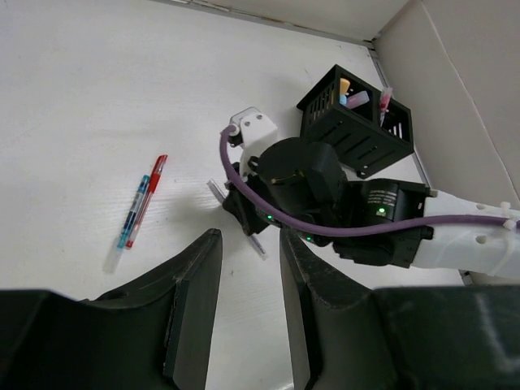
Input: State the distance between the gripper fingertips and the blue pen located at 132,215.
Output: Roughly 32.4 centimetres.
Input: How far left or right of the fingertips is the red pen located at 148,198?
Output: Left: 15.4 centimetres.
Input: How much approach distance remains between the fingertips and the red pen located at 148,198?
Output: Roughly 20.2 centimetres.
